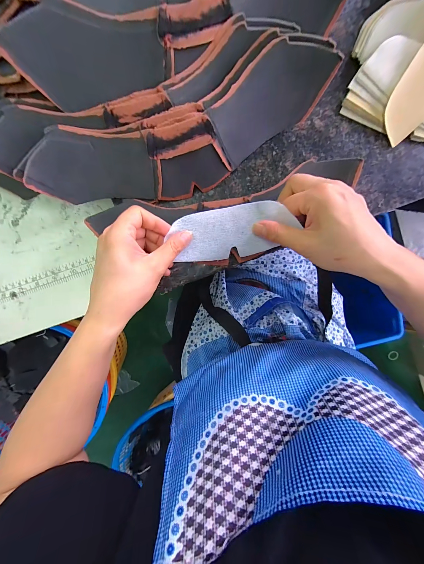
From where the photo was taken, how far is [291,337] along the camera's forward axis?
0.344 metres

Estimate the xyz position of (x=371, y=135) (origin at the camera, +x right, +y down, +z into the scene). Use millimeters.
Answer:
(192, -177, 263)

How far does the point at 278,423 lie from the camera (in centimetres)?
19.4

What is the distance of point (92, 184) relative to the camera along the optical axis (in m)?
0.241

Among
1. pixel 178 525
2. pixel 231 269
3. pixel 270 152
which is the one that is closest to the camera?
pixel 178 525

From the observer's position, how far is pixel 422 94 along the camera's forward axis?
9.14 inches

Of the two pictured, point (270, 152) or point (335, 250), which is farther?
point (270, 152)

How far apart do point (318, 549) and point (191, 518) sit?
0.081 m

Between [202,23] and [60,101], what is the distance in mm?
146

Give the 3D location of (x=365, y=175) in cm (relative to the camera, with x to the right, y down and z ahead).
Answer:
(19.0, -13.3, 27.0)

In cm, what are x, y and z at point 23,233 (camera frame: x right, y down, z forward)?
(-25.7, -6.6, 29.8)

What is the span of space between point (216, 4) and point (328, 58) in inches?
4.24

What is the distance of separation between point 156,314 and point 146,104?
37.60 inches

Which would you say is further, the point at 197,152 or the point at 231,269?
the point at 231,269

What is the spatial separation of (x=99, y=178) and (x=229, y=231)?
6.11 inches

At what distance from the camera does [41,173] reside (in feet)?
0.700

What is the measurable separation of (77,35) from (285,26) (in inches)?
7.08

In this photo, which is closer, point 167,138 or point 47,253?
point 167,138

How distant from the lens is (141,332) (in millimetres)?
1093

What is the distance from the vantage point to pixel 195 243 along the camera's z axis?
0.264m

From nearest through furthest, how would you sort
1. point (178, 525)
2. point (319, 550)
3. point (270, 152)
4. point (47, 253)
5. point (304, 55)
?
point (319, 550), point (178, 525), point (304, 55), point (270, 152), point (47, 253)

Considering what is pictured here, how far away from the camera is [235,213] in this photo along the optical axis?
25.9cm

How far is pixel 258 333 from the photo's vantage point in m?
0.358
